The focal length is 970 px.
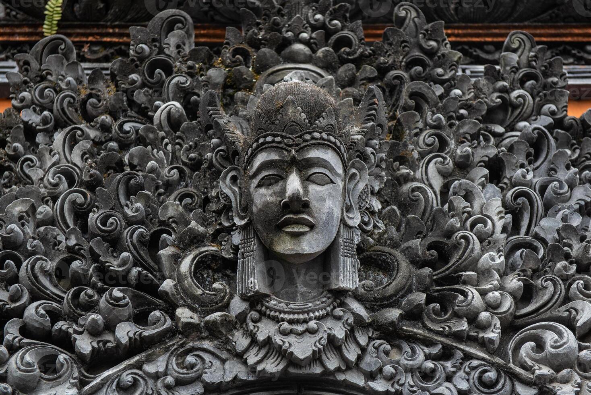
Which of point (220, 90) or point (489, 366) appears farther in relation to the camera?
point (220, 90)

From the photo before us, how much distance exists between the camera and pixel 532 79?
7.42m

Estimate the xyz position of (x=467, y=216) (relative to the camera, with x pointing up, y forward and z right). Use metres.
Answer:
(-0.12, 6.38, 1.13)

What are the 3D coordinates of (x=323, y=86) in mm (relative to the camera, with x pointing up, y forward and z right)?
(785, 6902, 198)

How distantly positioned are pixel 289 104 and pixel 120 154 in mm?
1439

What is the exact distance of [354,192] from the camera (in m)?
6.26

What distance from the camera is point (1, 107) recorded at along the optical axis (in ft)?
25.7

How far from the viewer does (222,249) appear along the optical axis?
20.4ft

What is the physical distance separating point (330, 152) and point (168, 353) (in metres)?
1.57

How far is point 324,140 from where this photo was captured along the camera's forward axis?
6.05 metres

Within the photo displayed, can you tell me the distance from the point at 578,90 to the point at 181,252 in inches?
148

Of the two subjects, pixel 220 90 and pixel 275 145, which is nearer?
pixel 275 145

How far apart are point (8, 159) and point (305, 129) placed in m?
2.32

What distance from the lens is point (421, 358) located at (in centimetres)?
578

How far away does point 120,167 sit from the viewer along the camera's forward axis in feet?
22.3

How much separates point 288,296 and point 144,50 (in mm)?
2437

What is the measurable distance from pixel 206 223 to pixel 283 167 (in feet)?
2.52

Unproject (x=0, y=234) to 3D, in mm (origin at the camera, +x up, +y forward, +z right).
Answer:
(-235, 6152, -1863)

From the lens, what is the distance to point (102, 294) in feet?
19.8

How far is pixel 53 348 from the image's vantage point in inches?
228
